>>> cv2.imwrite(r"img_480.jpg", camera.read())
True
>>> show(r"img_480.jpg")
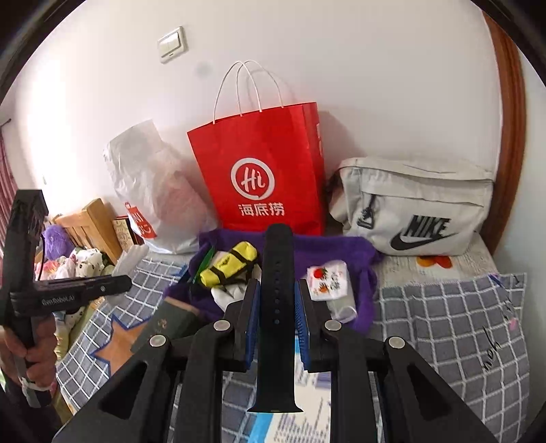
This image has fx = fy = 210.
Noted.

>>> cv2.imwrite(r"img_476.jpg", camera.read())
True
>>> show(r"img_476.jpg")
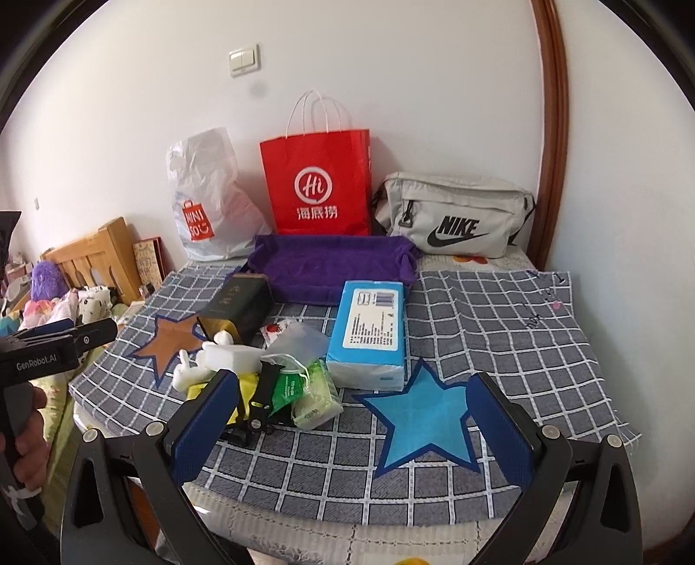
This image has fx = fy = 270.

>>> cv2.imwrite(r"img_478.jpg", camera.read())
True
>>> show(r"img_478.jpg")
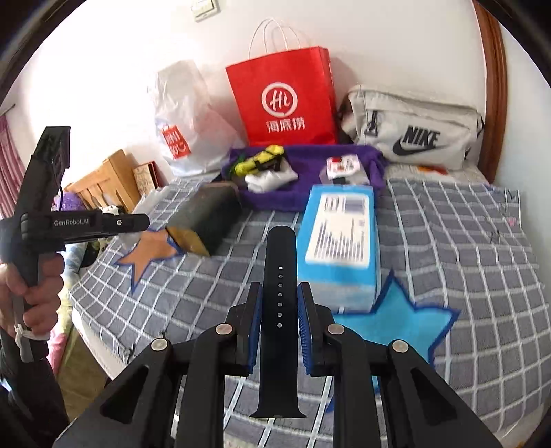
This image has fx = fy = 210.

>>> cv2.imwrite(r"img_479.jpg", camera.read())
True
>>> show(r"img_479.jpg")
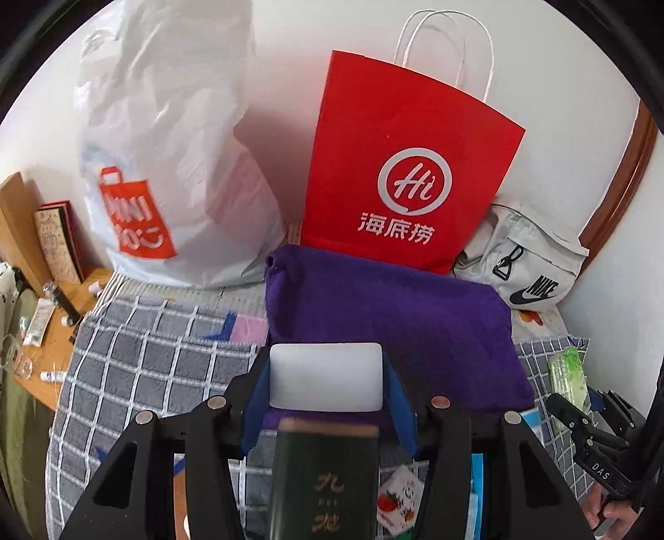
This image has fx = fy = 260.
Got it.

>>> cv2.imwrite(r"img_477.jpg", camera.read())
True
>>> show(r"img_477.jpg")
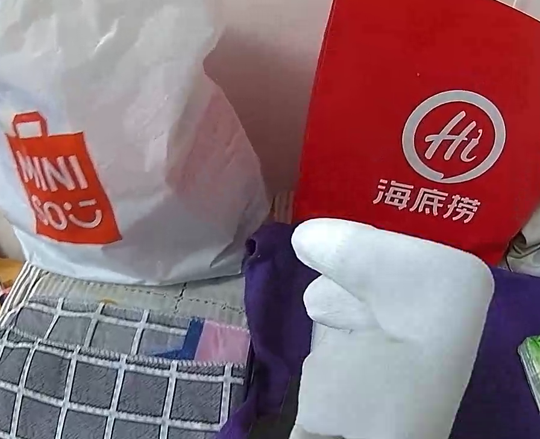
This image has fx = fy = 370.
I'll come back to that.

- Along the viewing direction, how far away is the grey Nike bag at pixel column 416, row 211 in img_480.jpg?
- 299 mm
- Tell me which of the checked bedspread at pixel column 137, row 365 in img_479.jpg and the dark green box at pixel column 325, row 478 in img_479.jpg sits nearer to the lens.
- the dark green box
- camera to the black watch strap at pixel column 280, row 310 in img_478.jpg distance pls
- 112 mm
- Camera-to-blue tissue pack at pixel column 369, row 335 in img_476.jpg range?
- 319 mm
